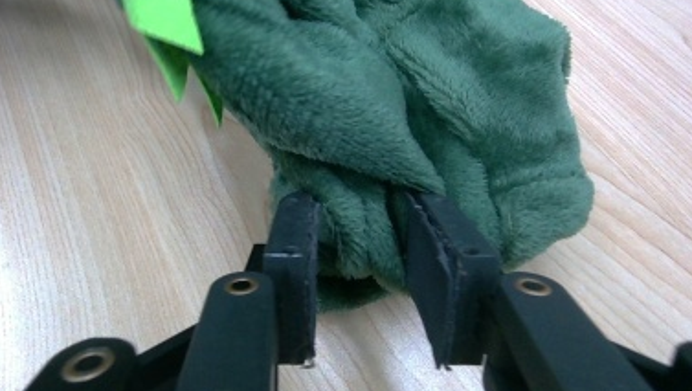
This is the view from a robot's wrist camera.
Where along the depth axis is the cloth at pixel (399, 94), counting from the camera?
about 102 millimeters
Checking: how far is the point at (408, 366) from my camera right now?
about 132 millimeters
Tell me how much more distant the point at (61, 100) is than the point at (325, 72).
about 86 millimeters
Give me the direct distance from the point at (524, 298) to the point at (573, 68).
about 175 millimeters
please estimate depth for the bright green tag at pixel (158, 11)
about 105 millimeters
For the point at (575, 81) and the point at (524, 298), which is farther from the camera?
the point at (575, 81)
Tell me which of the point at (213, 177) and the point at (573, 68) sits nearer to the lens.
the point at (213, 177)
need distance the bright green tag at pixel (158, 11) to the cloth at pixel (399, 94)
about 68 millimeters
